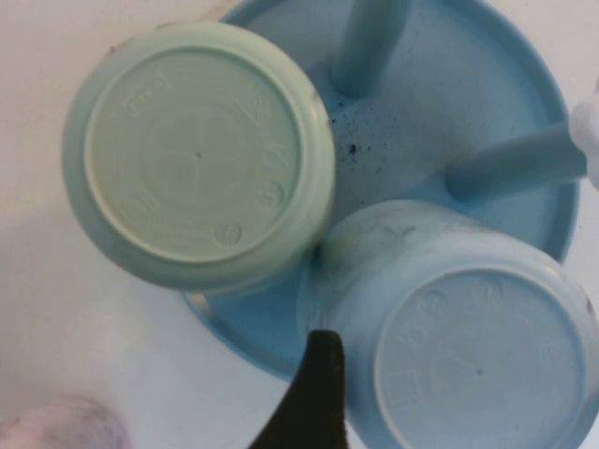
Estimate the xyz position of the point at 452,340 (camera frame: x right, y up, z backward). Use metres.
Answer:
(0.035, -0.024, -0.127)

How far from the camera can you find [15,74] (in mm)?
271

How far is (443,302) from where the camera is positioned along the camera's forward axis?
0.418ft

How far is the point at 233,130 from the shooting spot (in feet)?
0.42

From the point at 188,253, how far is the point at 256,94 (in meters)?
0.04

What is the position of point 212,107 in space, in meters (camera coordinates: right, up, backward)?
(-0.019, 0.028, -0.128)

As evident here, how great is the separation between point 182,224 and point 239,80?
0.113 feet

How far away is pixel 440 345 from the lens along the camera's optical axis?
5.00 inches

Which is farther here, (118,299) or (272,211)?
(118,299)

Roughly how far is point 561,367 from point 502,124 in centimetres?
17.0

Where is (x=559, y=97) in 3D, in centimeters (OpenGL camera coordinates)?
(12.6, 6.4, -27.2)

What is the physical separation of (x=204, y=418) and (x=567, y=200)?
0.20 metres

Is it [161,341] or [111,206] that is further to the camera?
[161,341]

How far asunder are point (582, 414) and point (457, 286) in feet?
0.13

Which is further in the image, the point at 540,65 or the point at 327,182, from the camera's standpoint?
the point at 540,65

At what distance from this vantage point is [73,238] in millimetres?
269

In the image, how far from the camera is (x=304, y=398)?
0.08 m

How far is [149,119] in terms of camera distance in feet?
0.42

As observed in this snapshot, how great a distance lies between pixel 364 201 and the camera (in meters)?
0.27

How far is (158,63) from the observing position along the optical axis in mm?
127

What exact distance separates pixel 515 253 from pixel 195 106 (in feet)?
0.26
